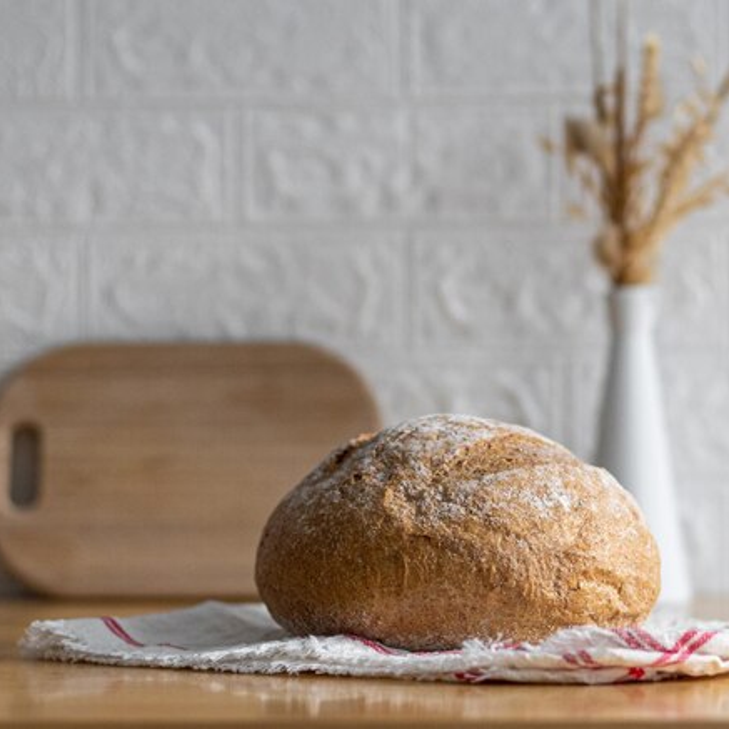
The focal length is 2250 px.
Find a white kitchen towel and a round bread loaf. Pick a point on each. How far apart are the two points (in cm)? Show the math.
White kitchen towel: pixel (467, 663), depth ≈ 113.5 cm
Round bread loaf: pixel (454, 539), depth ≈ 117.6 cm
Difference across the image ≈ 6.0 cm
Depth difference = 117.6 − 113.5 = 4.1 cm
Straight-line distance = √(difference across the image² + depth difference²) = √(6.0² + 4.1²) = 7.3 cm
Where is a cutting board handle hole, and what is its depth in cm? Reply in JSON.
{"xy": [25, 466], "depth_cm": 173.9}
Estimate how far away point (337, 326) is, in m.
1.75
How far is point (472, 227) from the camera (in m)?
1.75
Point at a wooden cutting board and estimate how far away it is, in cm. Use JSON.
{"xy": [157, 461], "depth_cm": 171.9}
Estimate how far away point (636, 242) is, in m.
1.66
